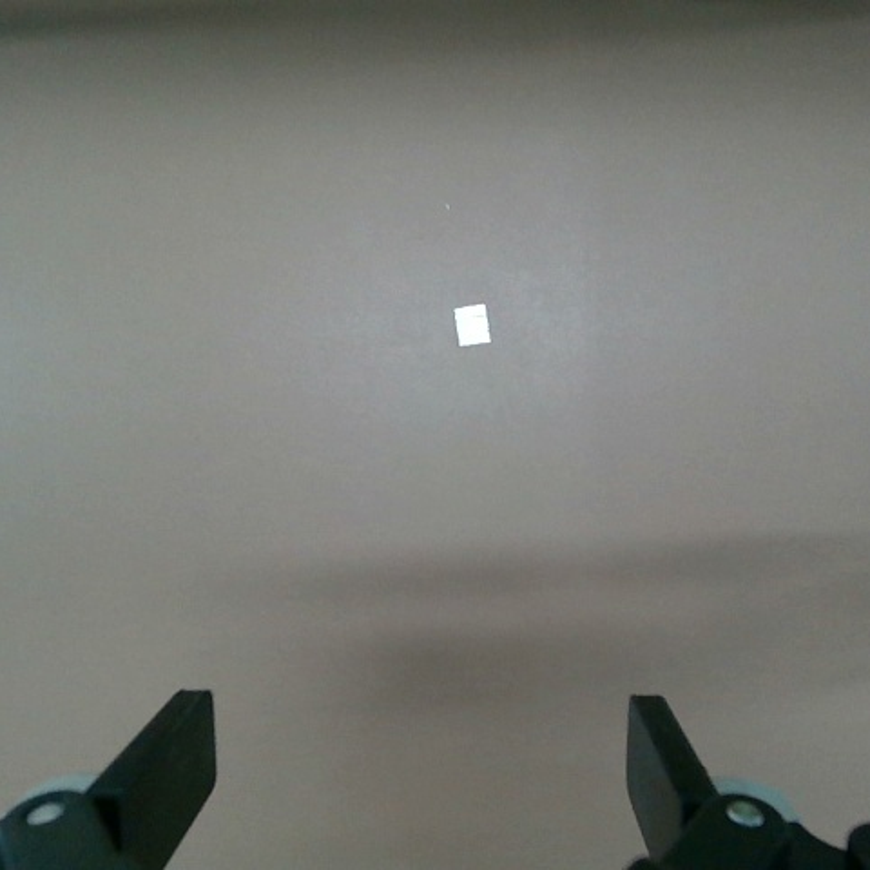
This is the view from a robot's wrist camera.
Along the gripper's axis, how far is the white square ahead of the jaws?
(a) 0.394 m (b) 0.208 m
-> a
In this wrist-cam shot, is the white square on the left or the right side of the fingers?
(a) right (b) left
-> a
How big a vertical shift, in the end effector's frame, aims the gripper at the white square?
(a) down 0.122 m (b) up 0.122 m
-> b
